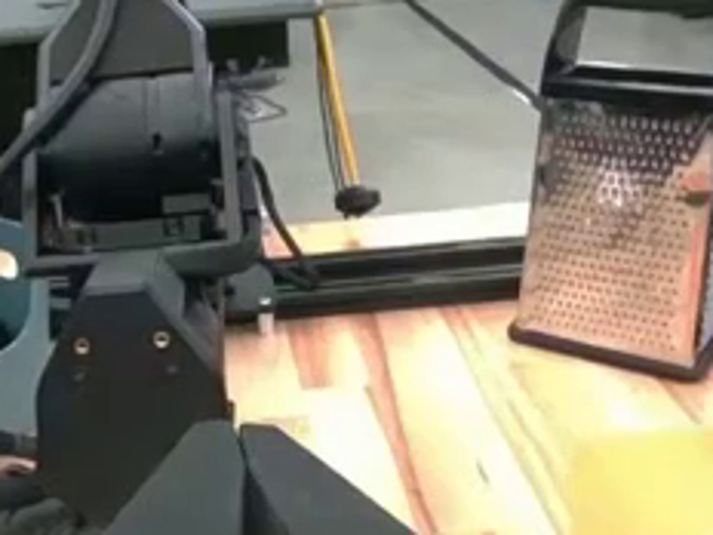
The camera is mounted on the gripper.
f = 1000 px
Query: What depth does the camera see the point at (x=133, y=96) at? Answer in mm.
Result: 352 millimetres.
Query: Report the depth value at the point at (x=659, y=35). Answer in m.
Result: 0.673 metres.
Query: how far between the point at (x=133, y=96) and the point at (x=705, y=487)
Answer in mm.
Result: 351 millimetres.
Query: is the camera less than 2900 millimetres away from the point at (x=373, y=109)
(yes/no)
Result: No.
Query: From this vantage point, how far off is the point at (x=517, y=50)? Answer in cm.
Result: 493.2 centimetres.
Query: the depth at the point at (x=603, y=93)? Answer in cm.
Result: 66.6 centimetres.
